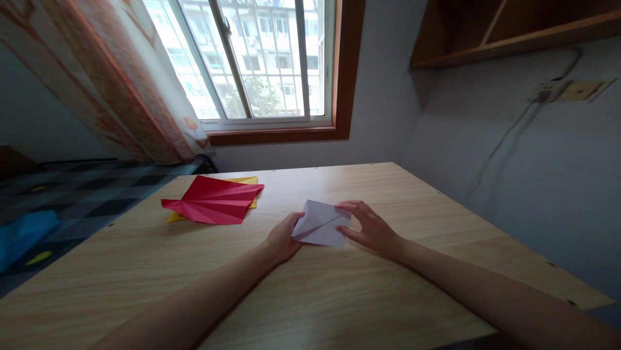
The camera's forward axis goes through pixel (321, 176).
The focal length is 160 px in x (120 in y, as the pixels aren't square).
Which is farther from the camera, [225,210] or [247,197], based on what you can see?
[247,197]

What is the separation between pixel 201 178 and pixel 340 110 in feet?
3.01

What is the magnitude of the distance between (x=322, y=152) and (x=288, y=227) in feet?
3.35

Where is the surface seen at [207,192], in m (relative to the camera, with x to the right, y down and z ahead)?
(-0.345, 0.066, 0.468)

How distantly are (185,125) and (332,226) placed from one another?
1.06 metres

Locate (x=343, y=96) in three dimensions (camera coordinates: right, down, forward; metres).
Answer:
(0.136, -0.643, 0.950)

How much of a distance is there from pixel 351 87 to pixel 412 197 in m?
0.91

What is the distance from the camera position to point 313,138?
44.89 inches

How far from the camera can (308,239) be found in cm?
30.7

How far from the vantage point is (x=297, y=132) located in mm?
1105

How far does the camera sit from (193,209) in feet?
1.31

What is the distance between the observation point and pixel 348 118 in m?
1.05

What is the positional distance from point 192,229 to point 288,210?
220 millimetres

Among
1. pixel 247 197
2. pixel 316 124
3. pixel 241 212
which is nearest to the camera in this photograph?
pixel 241 212

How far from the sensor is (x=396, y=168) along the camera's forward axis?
641 mm

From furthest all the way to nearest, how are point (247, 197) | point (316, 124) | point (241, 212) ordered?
point (316, 124)
point (247, 197)
point (241, 212)

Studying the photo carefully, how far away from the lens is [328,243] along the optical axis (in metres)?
0.31

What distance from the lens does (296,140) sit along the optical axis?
1.15 meters

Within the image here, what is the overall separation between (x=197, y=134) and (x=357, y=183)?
0.99 m

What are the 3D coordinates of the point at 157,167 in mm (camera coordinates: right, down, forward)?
(-916, -62, 862)

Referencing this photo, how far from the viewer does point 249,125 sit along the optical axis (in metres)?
1.01

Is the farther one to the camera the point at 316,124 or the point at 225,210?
the point at 316,124

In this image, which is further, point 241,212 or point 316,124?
point 316,124
